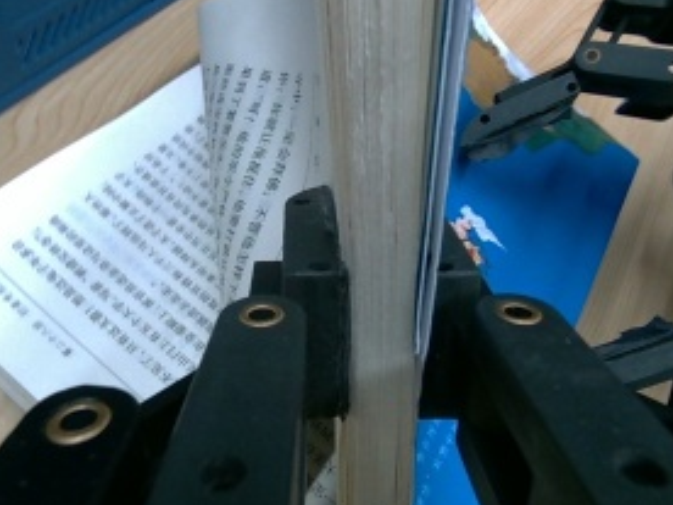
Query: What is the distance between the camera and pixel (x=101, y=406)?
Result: about 0.062 meters
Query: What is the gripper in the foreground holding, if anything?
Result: The pages of a book
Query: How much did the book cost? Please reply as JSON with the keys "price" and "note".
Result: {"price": null, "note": "The photo doesn't show what the book cost, so I can't tell."}
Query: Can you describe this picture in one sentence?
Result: A black robotic gripper is closed around the pages of an open book with Chinese text and a blue cover, lying on a light wooden surface, with parts of another black gripper at the right.
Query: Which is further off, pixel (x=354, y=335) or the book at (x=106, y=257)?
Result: the book at (x=106, y=257)
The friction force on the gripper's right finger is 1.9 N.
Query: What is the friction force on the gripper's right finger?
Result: The friction force on the right finger is 1.9 N.
